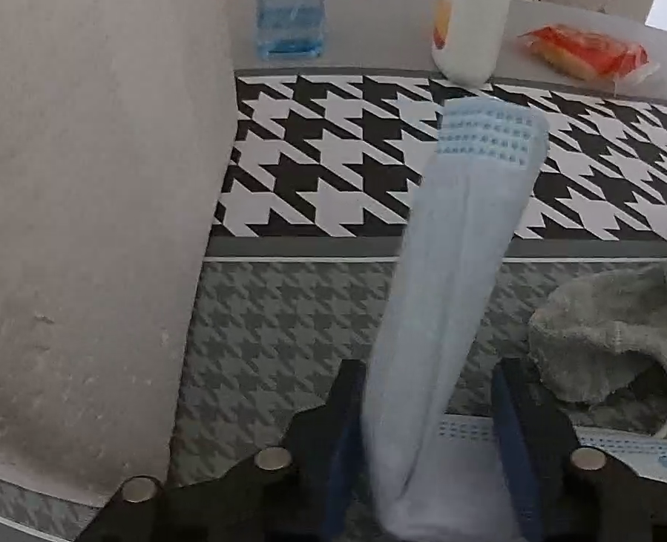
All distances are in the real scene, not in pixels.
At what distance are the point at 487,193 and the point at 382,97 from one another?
0.155m

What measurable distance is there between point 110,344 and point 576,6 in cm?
182.5

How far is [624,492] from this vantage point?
0.193 feet

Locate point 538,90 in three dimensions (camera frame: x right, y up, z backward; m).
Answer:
(0.114, 0.105, -0.228)

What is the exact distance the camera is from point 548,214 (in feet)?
0.559

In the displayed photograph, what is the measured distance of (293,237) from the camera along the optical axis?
0.167m

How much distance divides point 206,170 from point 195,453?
9.6 centimetres

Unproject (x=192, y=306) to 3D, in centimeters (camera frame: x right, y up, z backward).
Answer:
(-4.7, -1.2, -14.5)

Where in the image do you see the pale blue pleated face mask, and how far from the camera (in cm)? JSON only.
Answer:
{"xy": [463, 272], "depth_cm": 8.7}

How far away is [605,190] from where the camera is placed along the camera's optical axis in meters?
0.179

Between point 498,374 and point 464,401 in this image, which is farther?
point 464,401

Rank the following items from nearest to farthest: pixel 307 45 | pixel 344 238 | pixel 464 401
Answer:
pixel 464 401, pixel 344 238, pixel 307 45

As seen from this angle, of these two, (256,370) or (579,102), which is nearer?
(256,370)

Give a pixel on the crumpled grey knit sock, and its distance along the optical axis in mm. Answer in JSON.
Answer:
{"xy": [662, 323], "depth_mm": 105}

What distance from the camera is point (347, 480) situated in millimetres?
87

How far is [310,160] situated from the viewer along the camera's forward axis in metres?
0.192

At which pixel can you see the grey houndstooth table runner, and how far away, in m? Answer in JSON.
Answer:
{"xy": [276, 323], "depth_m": 0.146}

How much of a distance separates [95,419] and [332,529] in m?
0.050

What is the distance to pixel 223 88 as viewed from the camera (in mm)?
170

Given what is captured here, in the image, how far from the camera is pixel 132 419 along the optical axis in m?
0.096
